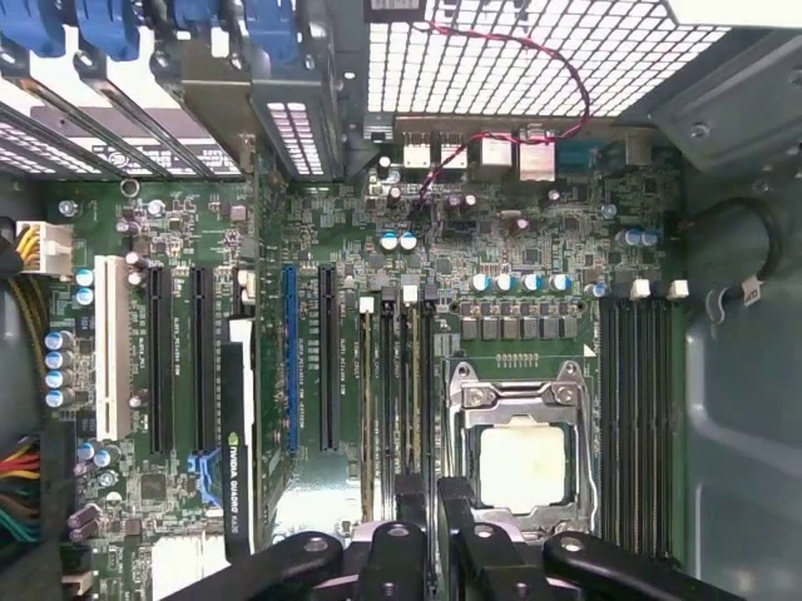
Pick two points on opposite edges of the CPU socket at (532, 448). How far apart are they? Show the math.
True size: about 7.5 cm
Edge pixels: (445, 448), (588, 449)
Apparent size = sqrt((588 - 445)^2 + (449 - 448)^2) = 143 px
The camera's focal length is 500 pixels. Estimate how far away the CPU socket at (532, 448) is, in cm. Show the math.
Depth = focal length * true size / apparent size = 500 * 7.5 / 143 = 26.2 cm
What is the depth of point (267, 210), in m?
0.189
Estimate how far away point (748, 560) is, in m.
0.223
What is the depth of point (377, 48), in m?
0.158
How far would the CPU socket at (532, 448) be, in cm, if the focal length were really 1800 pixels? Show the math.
Depth = focal length * true size / apparent size = 1800 * 7.5 / 143 = 94.4 cm
